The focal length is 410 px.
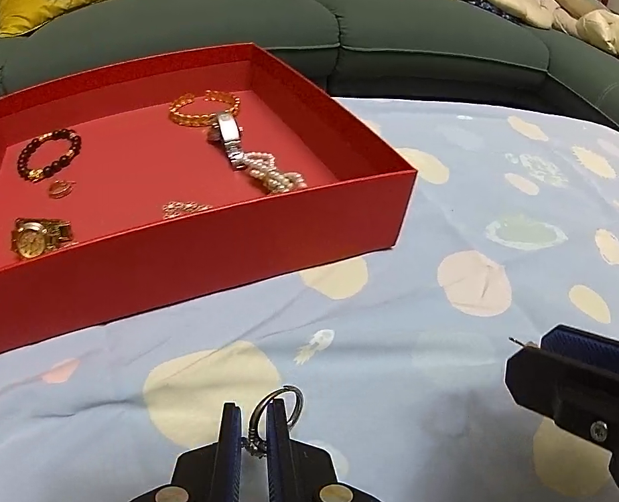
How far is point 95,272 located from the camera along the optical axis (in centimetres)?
15.0

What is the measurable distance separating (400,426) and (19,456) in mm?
155

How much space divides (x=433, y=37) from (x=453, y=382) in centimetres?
94.2

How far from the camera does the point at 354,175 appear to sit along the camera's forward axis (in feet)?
0.810

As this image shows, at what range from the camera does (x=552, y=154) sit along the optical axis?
0.357 meters

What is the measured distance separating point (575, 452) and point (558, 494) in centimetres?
2.4

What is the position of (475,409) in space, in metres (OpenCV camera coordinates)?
(0.073, 0.064, 0.159)

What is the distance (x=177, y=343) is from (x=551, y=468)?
173mm

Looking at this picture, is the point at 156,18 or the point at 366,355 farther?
the point at 156,18

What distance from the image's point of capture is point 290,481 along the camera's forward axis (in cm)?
7.7

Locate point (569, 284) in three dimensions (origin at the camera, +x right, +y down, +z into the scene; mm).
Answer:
(164, 14, 224)

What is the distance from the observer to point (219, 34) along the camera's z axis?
73.5cm

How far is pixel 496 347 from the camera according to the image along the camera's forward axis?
0.603 feet

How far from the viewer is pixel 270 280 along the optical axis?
0.654 ft

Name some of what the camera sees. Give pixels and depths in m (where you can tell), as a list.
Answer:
- small silver ring [256,419]
- red tray [148,293]: 0.171 m
- green sofa [188,19]: 0.730 m
- pale blue cloth [490,239]: 0.243 m

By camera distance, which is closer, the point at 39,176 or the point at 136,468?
the point at 136,468

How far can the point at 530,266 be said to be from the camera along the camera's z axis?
23.0cm

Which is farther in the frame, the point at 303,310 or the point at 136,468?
the point at 303,310
